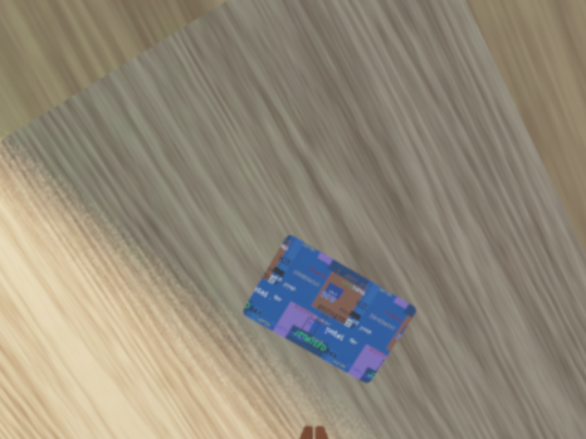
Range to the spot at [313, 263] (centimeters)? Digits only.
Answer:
24.2
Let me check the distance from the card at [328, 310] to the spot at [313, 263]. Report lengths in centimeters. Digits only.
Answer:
2.9
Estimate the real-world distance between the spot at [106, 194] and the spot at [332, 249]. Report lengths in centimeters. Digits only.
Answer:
12.9
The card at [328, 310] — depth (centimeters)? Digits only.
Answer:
24.5
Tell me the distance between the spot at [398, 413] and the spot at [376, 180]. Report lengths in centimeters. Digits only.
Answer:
13.9
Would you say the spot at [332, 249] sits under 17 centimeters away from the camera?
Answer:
No
